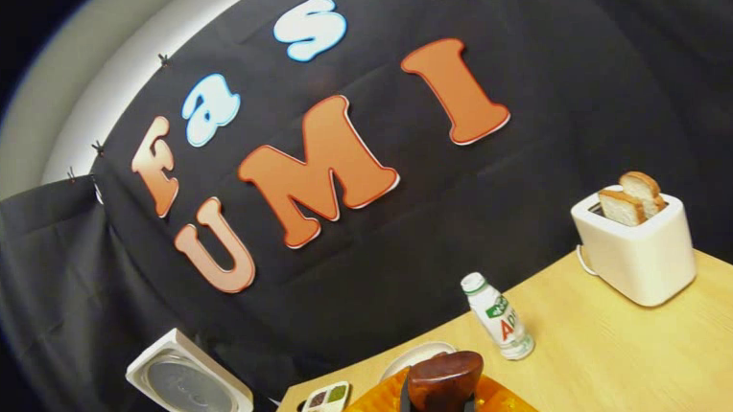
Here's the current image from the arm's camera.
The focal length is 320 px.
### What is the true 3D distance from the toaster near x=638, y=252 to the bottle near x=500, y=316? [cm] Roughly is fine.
24

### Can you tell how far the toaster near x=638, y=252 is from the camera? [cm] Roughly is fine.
29

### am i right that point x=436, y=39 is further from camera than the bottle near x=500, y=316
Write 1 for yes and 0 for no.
1

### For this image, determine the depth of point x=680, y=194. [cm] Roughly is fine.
56

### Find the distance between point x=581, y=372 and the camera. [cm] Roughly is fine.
30

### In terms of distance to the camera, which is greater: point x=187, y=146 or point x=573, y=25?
point x=187, y=146

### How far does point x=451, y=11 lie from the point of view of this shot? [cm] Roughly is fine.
66

